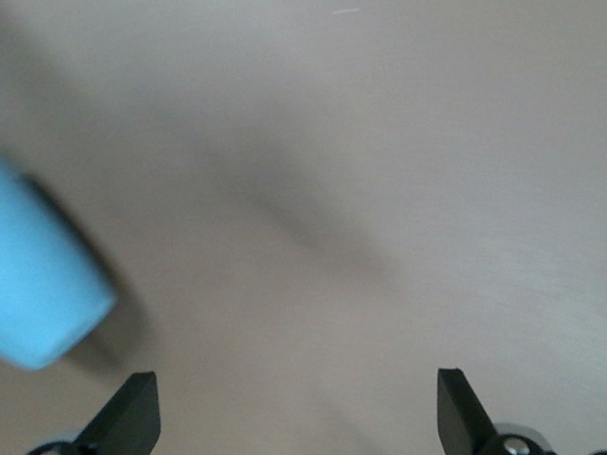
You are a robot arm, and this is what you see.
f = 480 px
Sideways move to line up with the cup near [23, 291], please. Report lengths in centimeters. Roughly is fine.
I'd say 14 centimeters to the left.
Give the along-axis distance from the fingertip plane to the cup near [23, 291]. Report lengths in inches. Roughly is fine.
3 inches forward.
